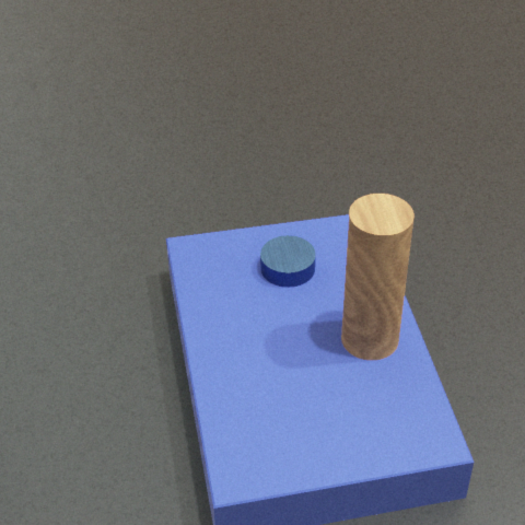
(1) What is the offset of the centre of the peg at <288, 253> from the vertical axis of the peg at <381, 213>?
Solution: approximately 4.2 cm
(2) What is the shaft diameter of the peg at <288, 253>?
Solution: approximately 1.9 cm
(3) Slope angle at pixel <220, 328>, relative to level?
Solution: approximately 0 deg
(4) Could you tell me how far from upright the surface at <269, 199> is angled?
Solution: approximately 90 deg
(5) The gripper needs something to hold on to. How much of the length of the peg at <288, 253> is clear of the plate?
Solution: approximately 0.7 cm
